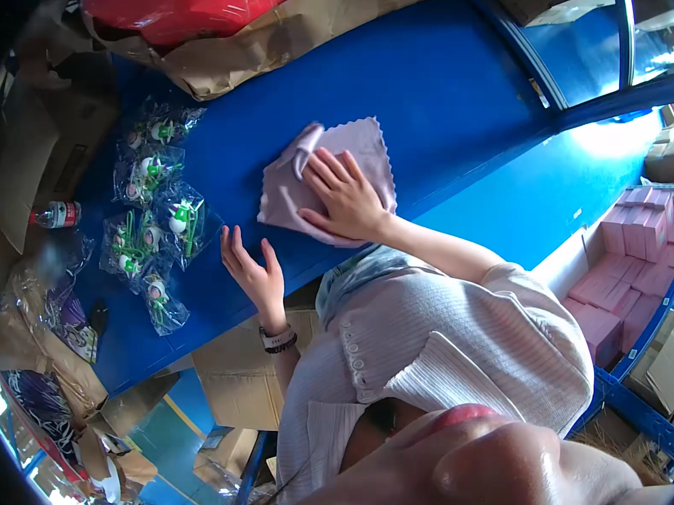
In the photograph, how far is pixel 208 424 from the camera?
5.387 feet

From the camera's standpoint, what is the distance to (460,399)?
151 millimetres

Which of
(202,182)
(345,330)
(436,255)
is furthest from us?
(202,182)

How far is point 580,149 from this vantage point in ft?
4.56

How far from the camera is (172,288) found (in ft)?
1.38

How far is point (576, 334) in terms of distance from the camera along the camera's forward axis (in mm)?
147

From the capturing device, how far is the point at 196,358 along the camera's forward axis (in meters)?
0.77

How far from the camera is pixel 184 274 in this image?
415 millimetres

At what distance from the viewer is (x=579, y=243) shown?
55.49 inches

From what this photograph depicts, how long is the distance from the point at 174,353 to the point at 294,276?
1.099ft

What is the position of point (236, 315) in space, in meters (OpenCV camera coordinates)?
(-0.175, 0.109, 0.421)

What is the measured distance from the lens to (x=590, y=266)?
1.43 meters

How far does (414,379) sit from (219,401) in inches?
35.58

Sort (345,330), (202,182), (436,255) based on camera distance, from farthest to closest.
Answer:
1. (202,182)
2. (436,255)
3. (345,330)

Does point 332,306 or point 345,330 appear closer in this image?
point 345,330

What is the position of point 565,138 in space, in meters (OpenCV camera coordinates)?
(1.902, -0.974, 1.415)

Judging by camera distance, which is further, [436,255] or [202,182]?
[202,182]

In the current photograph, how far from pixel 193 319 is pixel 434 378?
0.43 metres

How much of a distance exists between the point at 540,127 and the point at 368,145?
1.159 ft

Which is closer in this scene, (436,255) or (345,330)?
(345,330)

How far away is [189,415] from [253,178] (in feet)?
6.96

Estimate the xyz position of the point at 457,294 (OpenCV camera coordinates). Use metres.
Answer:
(0.115, 0.041, 0.231)

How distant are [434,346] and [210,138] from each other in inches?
18.33
